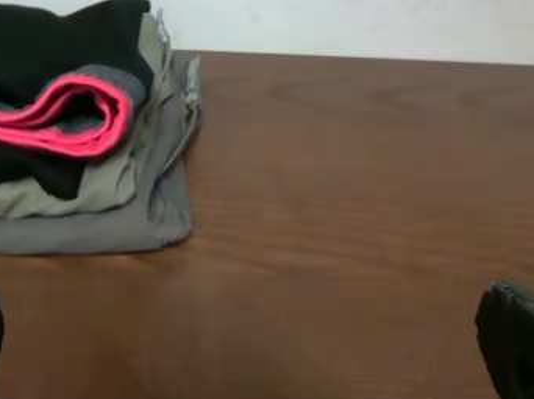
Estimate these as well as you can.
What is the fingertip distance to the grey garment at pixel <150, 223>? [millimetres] 230
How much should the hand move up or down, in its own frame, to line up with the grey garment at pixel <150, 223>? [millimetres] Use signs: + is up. -120
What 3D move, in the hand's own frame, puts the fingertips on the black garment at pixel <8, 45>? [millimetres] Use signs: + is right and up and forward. (-186, -44, 316)
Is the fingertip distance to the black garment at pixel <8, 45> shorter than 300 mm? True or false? False
